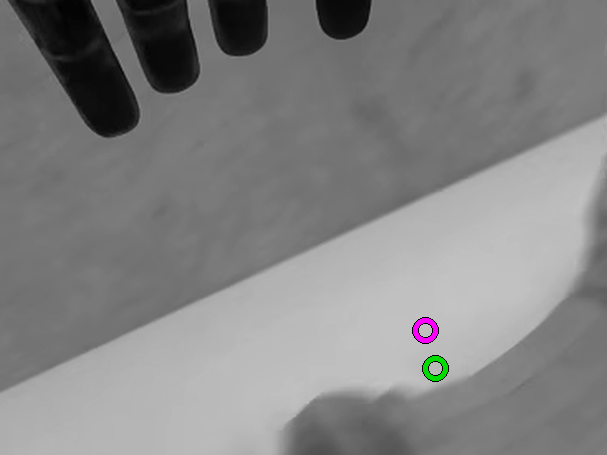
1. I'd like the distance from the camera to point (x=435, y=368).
14.9 in
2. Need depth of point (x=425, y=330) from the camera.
16.9 in
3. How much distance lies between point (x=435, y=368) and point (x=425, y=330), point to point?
2.0 in
